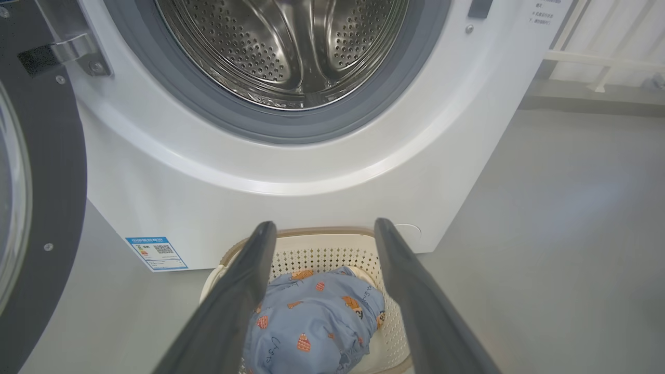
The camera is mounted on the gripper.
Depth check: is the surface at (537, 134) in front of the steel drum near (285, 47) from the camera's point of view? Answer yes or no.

No.

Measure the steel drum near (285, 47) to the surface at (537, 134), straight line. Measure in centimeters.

Roughly 110.5 cm.

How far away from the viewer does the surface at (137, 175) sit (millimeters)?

Roughly 321 mm.

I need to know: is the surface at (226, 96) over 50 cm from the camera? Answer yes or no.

No.

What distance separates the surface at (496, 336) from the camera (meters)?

Roughly 0.434 m.

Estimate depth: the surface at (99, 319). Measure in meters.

Roughly 0.423 m.

